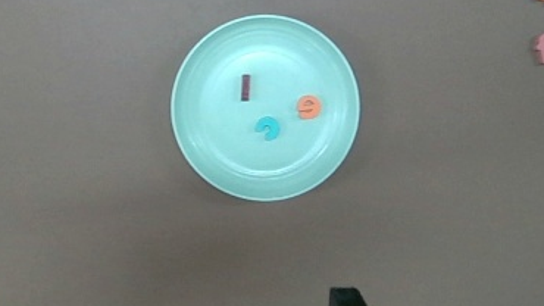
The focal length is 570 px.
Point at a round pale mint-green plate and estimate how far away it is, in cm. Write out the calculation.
Pixel: (290, 62)
Edges: (171, 108), (359, 108)
Size in pixels = 359 - 171 = 188 px
Real size: about 19.9 cm
Distance = focal length * real size / size in pixels = 570 * 19.9 / 188 = 60.3 cm
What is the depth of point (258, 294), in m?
0.638
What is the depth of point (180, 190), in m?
0.635
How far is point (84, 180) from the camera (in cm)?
63.8
